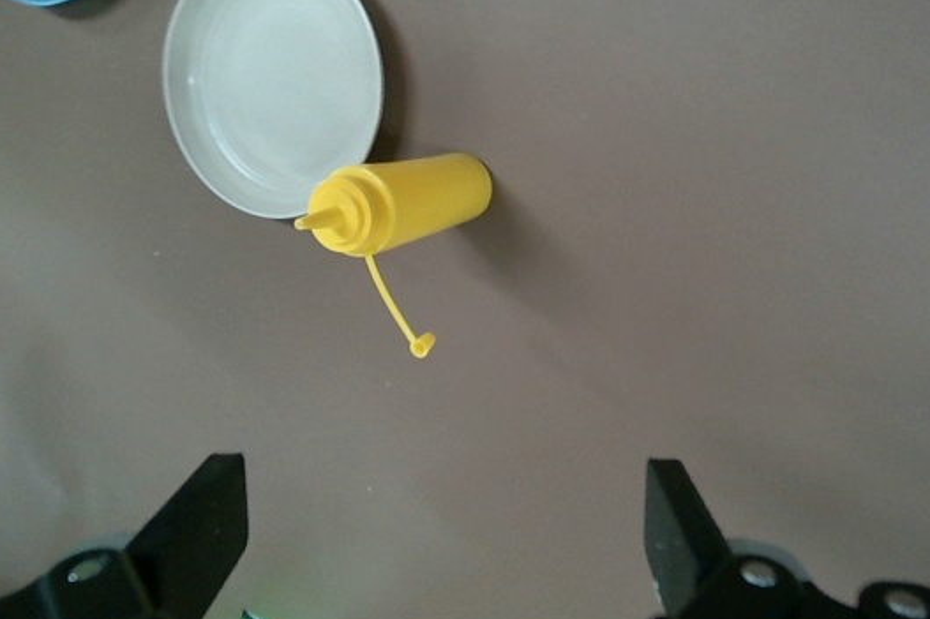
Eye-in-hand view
The gripper-frame move from the fingertips to the yellow squeeze bottle is 2.0 inches left, 1.9 inches up and 7.0 inches forward.
